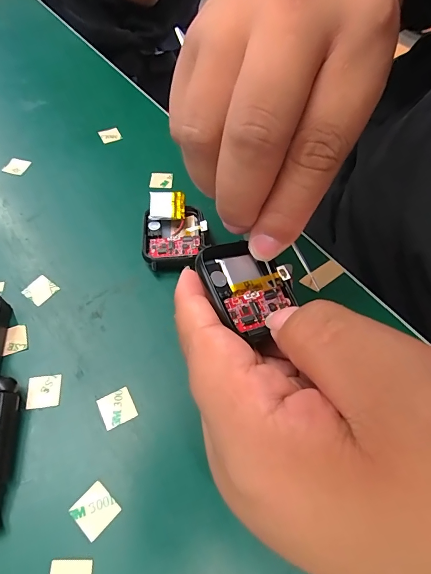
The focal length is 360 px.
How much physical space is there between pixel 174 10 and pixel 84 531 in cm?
78.4

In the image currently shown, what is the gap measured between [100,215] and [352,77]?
16.8cm

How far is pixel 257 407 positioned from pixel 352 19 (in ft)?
0.398

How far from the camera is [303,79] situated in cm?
11.6

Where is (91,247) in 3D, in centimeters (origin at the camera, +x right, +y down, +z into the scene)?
(-7.7, -2.4, 21.7)

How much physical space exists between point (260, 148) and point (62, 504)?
0.513ft

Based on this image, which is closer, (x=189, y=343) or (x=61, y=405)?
(x=189, y=343)

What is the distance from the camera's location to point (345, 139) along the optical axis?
12.6 centimetres

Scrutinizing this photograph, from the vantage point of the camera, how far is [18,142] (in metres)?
0.267

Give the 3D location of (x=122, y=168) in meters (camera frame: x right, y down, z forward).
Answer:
(-0.069, -0.086, 0.258)

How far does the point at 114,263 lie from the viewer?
8.32 inches

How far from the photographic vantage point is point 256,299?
0.150 m

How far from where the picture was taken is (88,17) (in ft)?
1.975

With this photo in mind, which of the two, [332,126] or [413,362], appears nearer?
[413,362]

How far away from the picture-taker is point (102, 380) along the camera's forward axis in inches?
6.81

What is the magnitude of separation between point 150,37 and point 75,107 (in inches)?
17.94

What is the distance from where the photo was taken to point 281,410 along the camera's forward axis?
0.100m

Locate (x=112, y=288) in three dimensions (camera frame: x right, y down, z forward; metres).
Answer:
(-0.059, 0.001, 0.201)

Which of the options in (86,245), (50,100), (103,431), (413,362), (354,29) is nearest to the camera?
(413,362)

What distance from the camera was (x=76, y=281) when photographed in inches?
7.95

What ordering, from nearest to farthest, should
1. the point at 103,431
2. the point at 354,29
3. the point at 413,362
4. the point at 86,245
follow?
the point at 413,362 → the point at 354,29 → the point at 103,431 → the point at 86,245

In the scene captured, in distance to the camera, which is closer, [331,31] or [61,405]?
[331,31]
